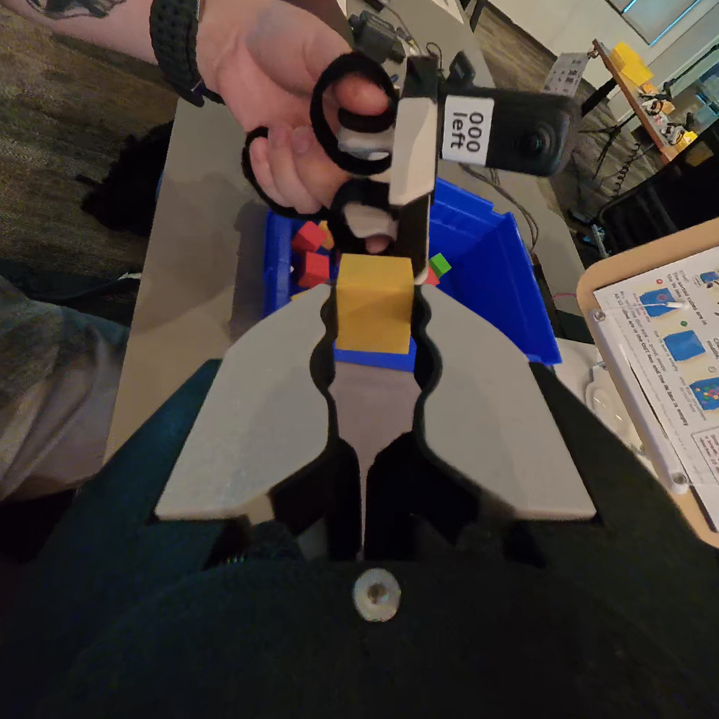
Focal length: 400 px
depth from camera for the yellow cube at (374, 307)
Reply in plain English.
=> Approximately 130 mm.
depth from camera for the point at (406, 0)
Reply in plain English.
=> Approximately 987 mm.
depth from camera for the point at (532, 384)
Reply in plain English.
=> Approximately 88 mm.
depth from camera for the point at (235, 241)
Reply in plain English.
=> Approximately 390 mm.
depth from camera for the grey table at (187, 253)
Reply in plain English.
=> Approximately 360 mm.
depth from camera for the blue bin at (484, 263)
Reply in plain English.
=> Approximately 514 mm.
